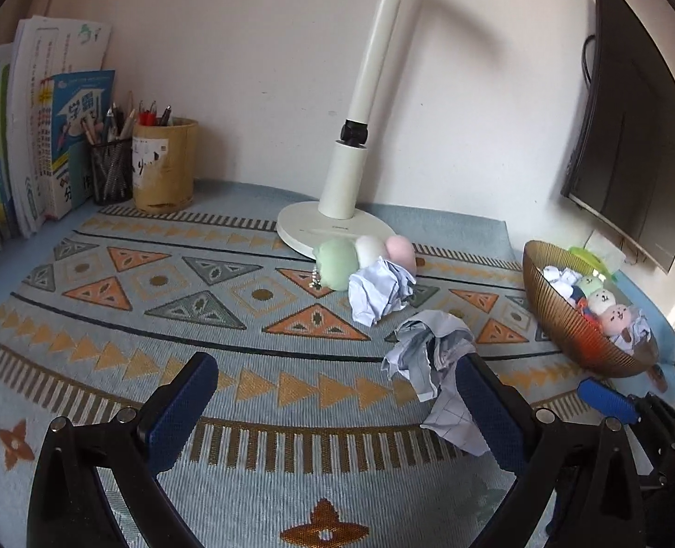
Query: Locate the patterned mat with one point.
Result: (198, 333)
Query: If I'm looking through this camera, how far away is the surface at (97, 207)?
Result: 302 millimetres.
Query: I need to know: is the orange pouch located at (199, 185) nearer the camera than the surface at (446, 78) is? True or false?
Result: I can't tell, because I don't see any orange pouch.
